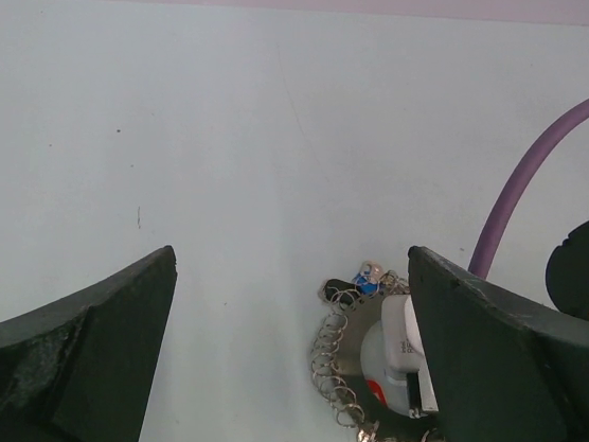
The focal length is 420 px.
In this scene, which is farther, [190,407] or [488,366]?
[190,407]

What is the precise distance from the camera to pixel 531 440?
7.6cm

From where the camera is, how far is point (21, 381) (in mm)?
67

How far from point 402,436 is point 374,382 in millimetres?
44

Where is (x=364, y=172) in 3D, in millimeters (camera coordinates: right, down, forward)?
(82, -57, 483)

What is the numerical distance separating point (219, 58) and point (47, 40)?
0.21m

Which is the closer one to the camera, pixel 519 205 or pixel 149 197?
pixel 149 197

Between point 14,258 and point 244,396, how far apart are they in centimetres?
22.7

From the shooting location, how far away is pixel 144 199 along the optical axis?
1.337 ft

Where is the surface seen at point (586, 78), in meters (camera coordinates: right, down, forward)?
(0.498, -0.242, 0.692)

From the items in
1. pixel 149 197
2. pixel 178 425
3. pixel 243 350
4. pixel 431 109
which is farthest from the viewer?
pixel 431 109

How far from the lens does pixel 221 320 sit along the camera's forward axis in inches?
13.93

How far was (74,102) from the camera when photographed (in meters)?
0.46

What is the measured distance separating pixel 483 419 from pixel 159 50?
22.35 inches

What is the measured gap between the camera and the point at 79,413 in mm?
85

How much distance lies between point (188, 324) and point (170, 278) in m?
0.22

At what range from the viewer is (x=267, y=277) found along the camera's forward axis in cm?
38.4

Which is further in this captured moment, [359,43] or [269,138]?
[359,43]

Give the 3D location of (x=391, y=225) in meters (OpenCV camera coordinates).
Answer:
(0.104, 0.004, 0.446)

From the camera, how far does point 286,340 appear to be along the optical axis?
0.35 metres

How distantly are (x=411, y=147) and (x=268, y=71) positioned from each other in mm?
217

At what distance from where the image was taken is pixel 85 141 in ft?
1.42

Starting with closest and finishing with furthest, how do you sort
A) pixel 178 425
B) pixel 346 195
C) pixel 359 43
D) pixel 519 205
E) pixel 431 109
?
pixel 178 425 → pixel 346 195 → pixel 519 205 → pixel 431 109 → pixel 359 43
